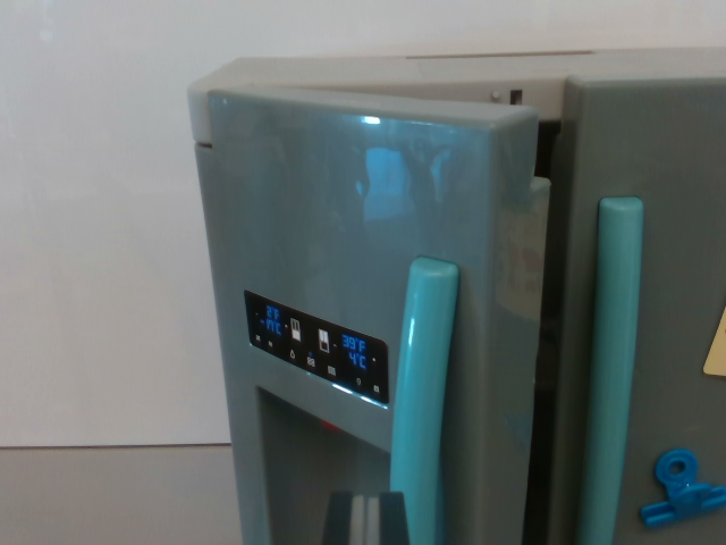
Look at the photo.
Can you tell if the black display panel located at (315,344) is closer to the camera than the teal handle located at (422,397)?
Answer:
nope
Check if the white wall located at (96,226) is closer to camera than pixel (391,206).
Answer:
nope
Estimate the real-world distance between the white wall located at (96,226) and the black display panel located at (315,344).
Answer:
about 15.2 inches
How far back is pixel (170,224) relative to the blue clip located at (681,486), as seen by the camera?
Answer:
about 9.7 inches
